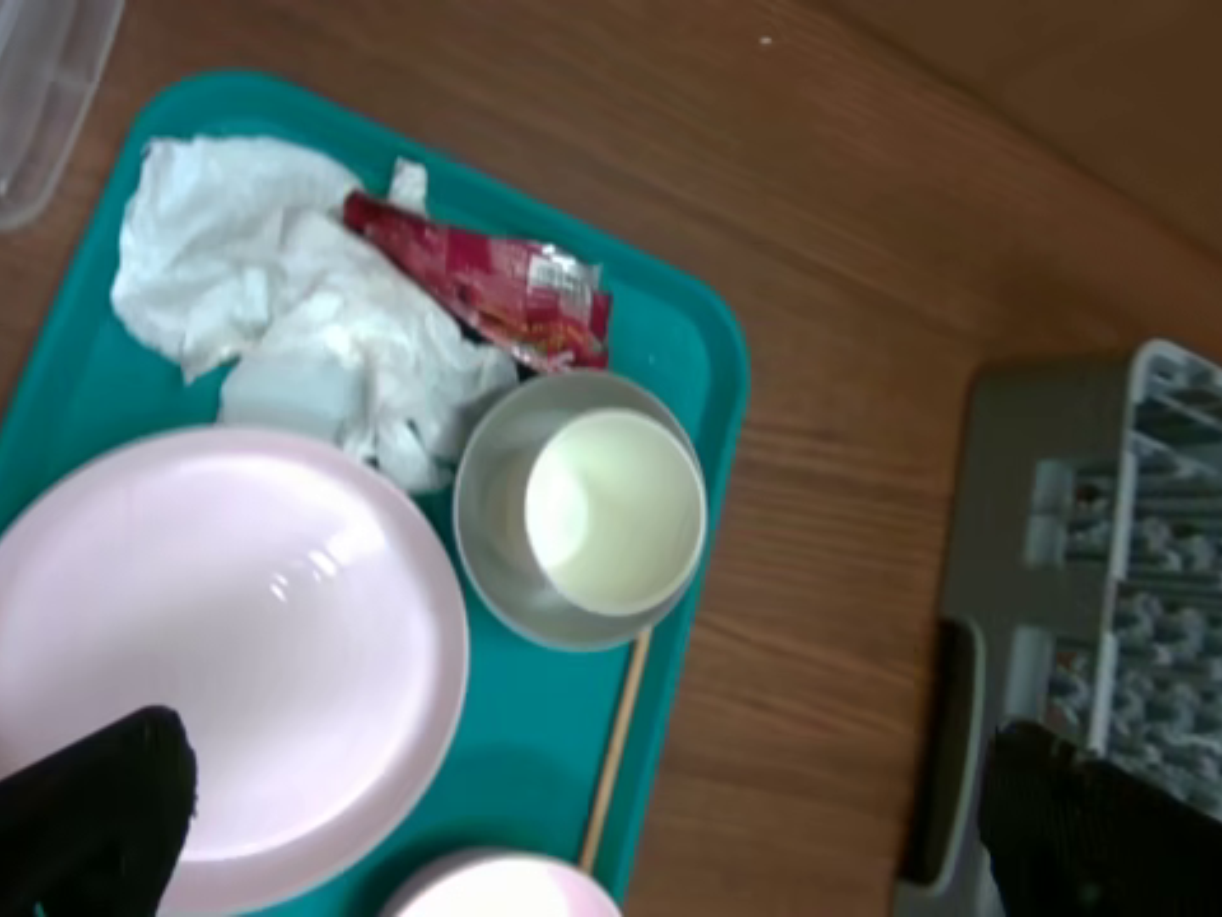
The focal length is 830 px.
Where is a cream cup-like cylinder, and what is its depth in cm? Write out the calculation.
Pixel: (614, 482)
Endpoints: (614, 411), (614, 615)
Size in the image = 615 - 411 = 204 px
Actual size ≈ 7.9 cm
Distance = focal length · actual size / size in the image = 830 · 7.9 / 204 = 32.1 cm
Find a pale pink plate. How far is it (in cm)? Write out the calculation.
Pixel: (217, 582)
Endpoints: (7, 533), (426, 785)
Size in the image = √((426 - 7)² + (785 - 533)²) = 489 px
Actual size ≈ 18.7 cm
Distance = focal length · actual size / size in the image = 830 · 18.7 / 489 = 31.7 cm
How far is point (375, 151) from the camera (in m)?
0.36
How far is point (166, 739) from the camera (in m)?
0.09
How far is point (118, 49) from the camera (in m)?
0.34
